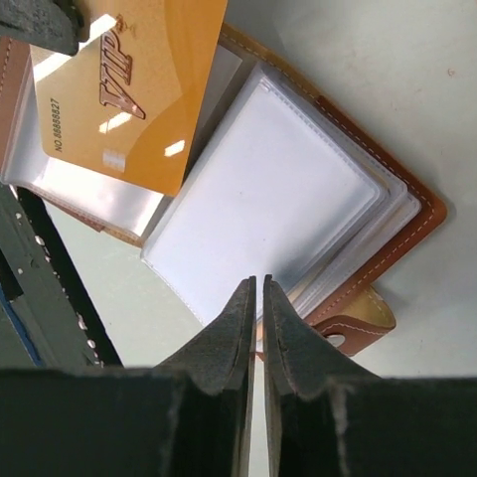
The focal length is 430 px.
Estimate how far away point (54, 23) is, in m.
0.114
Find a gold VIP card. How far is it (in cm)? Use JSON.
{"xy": [120, 93], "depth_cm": 13.2}
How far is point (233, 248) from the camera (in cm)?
15.8
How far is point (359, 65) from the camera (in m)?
0.135
